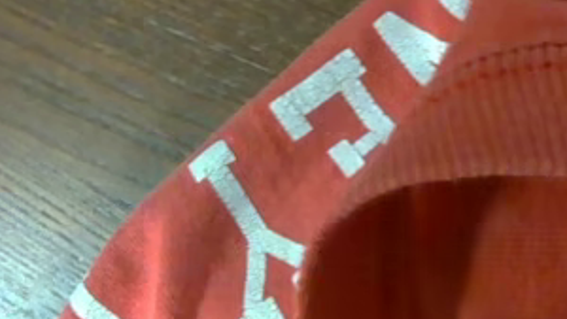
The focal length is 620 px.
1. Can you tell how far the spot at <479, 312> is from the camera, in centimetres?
8.4 centimetres
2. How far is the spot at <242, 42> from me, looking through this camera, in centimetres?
15.6 centimetres
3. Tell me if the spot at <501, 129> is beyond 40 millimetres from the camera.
yes
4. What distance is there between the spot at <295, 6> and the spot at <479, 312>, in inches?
3.7 inches
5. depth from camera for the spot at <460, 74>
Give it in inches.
3.1 inches
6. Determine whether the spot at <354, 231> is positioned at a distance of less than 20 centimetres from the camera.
yes
